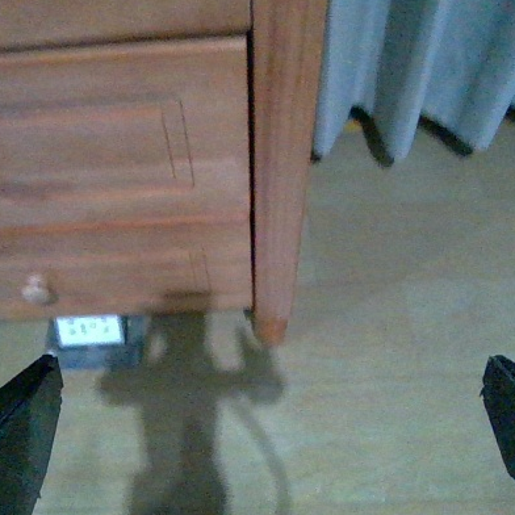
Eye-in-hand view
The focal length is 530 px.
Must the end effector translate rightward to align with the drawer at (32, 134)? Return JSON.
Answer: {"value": false}
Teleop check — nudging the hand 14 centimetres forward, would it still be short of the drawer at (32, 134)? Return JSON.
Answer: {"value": true}
